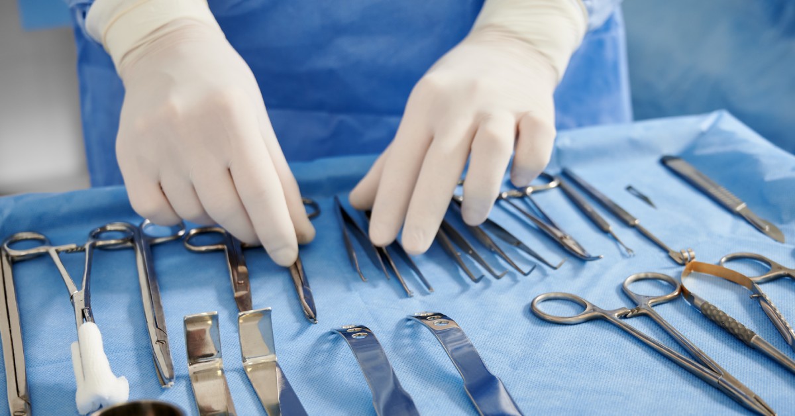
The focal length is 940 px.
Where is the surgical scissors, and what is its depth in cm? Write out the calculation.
Location: (148, 288)
Edge pixels: (135, 226), (168, 387)
Size in the image = √((168 − 135)² + (387 − 226)²) = 164 px
Real size ≈ 11.6 cm
Distance = focal length × real size / size in the image = 940 × 11.6 / 164 = 66.5 cm
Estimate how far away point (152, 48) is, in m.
0.75
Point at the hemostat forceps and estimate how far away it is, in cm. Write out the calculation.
Location: (545, 218)
Edge pixels: (520, 189), (587, 260)
Size in the image = √((587 − 520)² + (260 − 189)²) = 98 px
Real size ≈ 8.0 cm
Distance = focal length × real size / size in the image = 940 × 8.0 / 98 = 76.7 cm
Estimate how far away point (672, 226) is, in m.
0.78
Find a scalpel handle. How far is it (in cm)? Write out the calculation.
Location: (703, 183)
Edge pixels: (663, 156), (742, 208)
Size in the image = √((742 − 663)² + (208 − 156)²) = 95 px
Real size ≈ 8.4 cm
Distance = focal length × real size / size in the image = 940 × 8.4 / 95 = 83.1 cm
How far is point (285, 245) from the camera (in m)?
0.70
